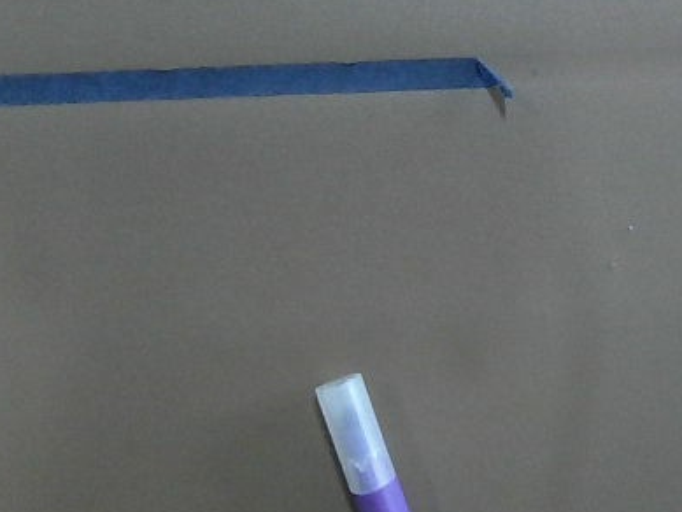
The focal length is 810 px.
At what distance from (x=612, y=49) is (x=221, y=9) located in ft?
0.42

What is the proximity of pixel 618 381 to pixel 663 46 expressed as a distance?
0.11 metres

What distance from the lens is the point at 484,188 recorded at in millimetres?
264

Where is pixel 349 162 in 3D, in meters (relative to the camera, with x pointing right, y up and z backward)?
(0.003, 0.031, -0.267)

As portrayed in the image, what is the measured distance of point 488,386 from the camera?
26.5cm

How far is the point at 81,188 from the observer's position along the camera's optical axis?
272mm

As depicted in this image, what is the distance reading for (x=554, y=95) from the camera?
0.26 meters

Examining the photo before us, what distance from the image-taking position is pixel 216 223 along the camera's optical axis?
0.885ft

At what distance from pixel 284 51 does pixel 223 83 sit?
0.88 inches

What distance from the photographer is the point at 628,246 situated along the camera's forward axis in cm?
26.1

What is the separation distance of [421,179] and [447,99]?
0.03 metres

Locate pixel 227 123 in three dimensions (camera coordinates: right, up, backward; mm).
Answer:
(-37, 43, -269)

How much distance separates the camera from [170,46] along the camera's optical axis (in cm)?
27.0

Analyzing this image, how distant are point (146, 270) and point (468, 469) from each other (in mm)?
125

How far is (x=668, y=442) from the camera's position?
261 millimetres

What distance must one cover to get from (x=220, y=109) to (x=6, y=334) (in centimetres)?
10.2

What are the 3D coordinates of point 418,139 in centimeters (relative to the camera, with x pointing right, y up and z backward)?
(2.5, 3.8, -26.5)

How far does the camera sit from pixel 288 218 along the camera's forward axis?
0.880 feet
